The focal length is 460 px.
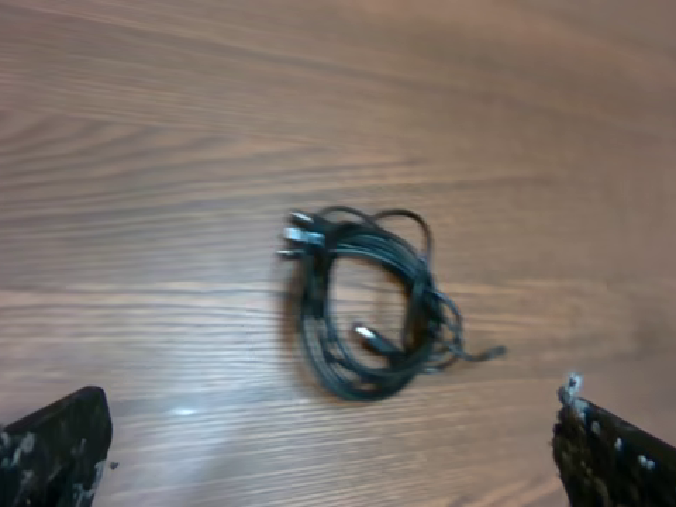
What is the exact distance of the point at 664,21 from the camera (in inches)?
28.93

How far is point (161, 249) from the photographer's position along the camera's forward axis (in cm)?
31.2

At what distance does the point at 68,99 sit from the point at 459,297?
339mm

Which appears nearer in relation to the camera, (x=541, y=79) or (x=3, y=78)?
(x=3, y=78)

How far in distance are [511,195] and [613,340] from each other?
17.5cm

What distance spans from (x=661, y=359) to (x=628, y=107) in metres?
0.341

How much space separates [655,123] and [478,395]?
1.660 feet

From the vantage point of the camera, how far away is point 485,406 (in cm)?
36.8

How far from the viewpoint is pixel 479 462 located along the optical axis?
0.349 m

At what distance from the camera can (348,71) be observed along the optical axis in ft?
1.430

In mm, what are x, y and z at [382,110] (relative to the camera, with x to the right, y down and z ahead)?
(42, -136, 435)

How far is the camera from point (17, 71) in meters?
0.315

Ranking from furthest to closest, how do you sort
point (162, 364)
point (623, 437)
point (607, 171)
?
point (607, 171)
point (162, 364)
point (623, 437)

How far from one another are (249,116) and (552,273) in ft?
1.053

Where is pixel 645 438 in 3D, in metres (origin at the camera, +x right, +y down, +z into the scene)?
(0.050, 0.030, 0.073)

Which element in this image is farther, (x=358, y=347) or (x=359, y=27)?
(x=359, y=27)

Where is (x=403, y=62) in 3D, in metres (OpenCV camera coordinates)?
(0.067, -0.196, 0.469)

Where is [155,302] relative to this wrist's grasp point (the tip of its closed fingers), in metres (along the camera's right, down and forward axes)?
(-0.118, -0.002, 0.204)

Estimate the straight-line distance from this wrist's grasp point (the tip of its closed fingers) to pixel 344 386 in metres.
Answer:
0.221

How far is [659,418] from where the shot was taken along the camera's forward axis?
439 mm

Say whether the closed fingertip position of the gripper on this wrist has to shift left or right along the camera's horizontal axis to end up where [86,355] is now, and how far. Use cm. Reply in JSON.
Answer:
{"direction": "left", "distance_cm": 15.0}

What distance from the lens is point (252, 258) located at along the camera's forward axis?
13.18 inches

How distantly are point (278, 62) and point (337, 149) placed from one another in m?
0.096

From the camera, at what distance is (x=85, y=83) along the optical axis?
1.086 feet

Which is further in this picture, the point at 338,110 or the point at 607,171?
the point at 607,171

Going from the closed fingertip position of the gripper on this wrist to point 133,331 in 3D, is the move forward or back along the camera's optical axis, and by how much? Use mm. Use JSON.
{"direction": "forward", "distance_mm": 193}

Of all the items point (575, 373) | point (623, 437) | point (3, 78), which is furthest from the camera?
point (575, 373)
